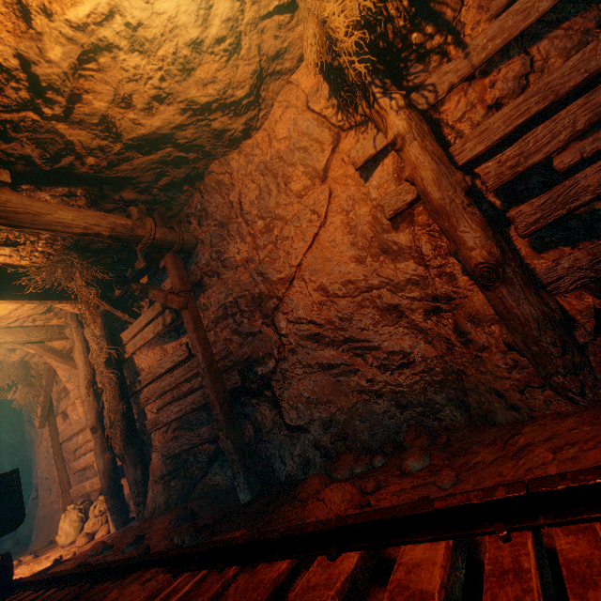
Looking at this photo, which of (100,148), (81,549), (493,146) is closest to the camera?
(493,146)

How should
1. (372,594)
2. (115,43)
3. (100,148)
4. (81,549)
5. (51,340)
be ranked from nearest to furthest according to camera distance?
1. (372,594)
2. (115,43)
3. (100,148)
4. (81,549)
5. (51,340)

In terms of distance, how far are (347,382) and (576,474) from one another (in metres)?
2.90

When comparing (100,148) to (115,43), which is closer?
(115,43)

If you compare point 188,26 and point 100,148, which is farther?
point 100,148

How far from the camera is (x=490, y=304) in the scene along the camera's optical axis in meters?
2.40

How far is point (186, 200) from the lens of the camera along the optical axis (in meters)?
5.14

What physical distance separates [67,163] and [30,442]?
10718mm

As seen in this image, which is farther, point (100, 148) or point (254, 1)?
point (100, 148)

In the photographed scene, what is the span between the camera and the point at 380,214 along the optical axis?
3330 mm

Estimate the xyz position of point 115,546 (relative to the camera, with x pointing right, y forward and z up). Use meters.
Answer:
(-2.58, 4.20, -3.43)

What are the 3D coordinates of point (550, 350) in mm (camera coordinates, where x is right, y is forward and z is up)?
(1763, 2117, -354)

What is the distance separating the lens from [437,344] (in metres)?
3.15

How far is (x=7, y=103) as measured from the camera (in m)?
2.77

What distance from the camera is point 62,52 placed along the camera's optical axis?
104 inches

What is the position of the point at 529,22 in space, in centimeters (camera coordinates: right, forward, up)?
(188, 246, 228)

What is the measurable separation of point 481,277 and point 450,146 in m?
1.47

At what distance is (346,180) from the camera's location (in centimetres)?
369

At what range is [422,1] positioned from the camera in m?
2.71

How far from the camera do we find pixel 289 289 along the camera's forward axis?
13.2 feet

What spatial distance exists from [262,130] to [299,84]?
0.75 meters

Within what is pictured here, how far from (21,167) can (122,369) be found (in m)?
3.84

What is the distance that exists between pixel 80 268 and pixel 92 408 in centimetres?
304
